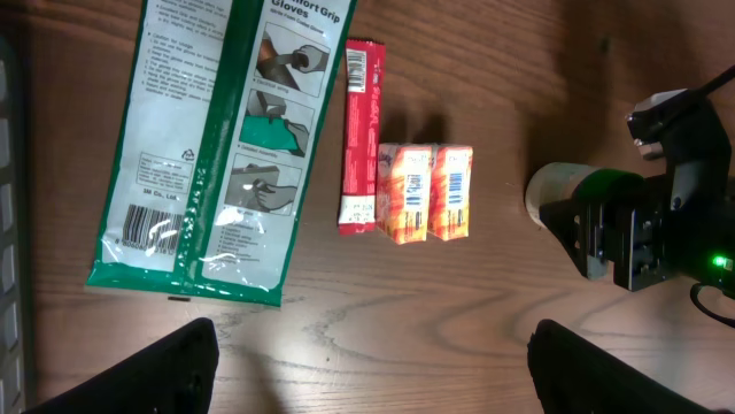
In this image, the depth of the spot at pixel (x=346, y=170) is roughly 306 millimeters.
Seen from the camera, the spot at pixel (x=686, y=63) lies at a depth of 405 millimeters.
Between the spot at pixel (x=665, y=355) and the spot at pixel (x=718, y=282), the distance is 370 millimeters.
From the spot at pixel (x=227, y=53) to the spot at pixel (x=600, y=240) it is 298 millimeters.
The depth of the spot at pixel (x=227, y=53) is 258 millimeters.
